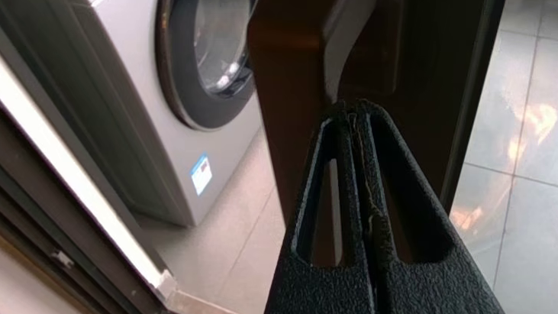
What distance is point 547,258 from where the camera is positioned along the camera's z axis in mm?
1100

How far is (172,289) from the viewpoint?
4.038ft

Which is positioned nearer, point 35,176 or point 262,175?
point 35,176

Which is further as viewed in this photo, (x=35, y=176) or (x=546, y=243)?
(x=546, y=243)

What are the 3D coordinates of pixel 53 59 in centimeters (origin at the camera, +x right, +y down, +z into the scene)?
(-41.6, -18.2, 92.5)

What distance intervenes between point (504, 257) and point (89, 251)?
0.89 metres

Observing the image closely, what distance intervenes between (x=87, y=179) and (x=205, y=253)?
1.559ft

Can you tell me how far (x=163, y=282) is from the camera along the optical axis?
1.19m

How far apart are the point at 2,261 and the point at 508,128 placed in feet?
3.94

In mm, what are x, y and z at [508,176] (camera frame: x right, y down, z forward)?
(592, 49, 1231)

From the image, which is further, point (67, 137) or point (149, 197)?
point (149, 197)

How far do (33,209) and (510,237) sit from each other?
3.286 ft

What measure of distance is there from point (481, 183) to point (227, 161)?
65.5 centimetres

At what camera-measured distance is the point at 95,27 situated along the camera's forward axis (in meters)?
0.79

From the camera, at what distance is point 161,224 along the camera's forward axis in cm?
135.7

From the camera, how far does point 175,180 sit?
1.15 m

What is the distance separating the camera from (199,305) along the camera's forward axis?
1211mm

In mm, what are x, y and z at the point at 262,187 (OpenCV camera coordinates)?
(-42, 81, 1332)

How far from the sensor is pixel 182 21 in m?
0.89

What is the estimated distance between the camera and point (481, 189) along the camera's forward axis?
1.22 meters

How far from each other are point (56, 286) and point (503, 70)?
1.28 m
